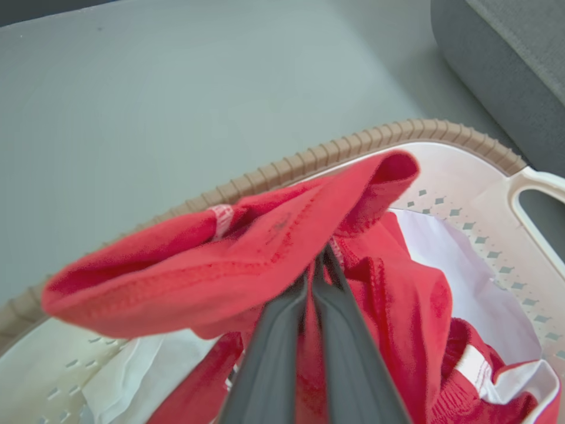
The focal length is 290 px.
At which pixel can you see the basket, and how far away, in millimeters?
(350, 144), 152 millimeters

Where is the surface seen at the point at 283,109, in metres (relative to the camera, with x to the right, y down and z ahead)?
(0.003, -0.122, 0.345)

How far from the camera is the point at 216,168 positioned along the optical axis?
0.996ft

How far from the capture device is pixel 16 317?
10.5 centimetres

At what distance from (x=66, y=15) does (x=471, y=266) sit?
50.7cm

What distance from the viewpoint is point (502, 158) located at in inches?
6.10

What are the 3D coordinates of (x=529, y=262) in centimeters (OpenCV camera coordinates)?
(15.4, 3.2, 16.3)

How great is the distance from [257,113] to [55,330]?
0.279 meters

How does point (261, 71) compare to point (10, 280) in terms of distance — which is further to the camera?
point (261, 71)

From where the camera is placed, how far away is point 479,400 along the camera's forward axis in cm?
14.3

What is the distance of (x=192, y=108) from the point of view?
12.91 inches

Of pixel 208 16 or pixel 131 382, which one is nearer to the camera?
pixel 131 382

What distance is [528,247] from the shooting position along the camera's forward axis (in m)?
0.161

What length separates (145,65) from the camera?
34.1 centimetres

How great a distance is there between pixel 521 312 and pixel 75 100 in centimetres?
44.1

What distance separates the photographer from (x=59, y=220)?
264mm

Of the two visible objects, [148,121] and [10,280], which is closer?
[10,280]

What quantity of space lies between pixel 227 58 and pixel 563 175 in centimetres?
40.5
